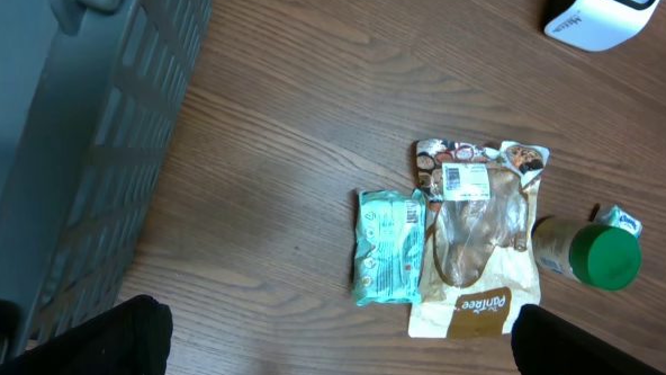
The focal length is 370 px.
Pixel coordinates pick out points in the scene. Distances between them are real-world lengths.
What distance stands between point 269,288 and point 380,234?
130mm

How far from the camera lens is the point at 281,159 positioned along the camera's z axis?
1.251 feet

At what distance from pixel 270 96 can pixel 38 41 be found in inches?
8.19

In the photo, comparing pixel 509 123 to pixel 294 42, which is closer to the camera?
pixel 294 42

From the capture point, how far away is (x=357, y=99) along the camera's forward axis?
1.287 feet

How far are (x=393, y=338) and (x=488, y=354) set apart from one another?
12.7 cm

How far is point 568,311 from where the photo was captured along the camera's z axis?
1.493 feet

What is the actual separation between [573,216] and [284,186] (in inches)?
14.17

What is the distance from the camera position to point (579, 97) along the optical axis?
17.37 inches

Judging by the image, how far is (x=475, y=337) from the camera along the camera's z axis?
41.4cm

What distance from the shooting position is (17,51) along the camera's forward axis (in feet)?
1.069

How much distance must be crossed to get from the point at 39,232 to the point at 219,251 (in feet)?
0.800

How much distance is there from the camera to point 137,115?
0.648 feet

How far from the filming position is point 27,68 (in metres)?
0.328

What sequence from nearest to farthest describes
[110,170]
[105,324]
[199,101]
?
[105,324] → [110,170] → [199,101]

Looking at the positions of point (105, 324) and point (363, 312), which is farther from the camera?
point (363, 312)

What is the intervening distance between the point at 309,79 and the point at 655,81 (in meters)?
0.448

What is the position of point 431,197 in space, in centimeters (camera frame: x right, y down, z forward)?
(10.6, 1.1, 39.1)

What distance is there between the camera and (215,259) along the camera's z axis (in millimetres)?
375

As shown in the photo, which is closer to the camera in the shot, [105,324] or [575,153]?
[105,324]

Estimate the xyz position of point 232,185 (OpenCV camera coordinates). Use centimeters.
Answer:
(-10.2, -0.2, 37.4)

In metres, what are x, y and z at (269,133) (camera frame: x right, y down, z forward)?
(-0.065, -0.055, 0.377)

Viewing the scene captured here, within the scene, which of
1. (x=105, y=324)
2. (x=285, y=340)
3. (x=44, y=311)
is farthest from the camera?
(x=285, y=340)
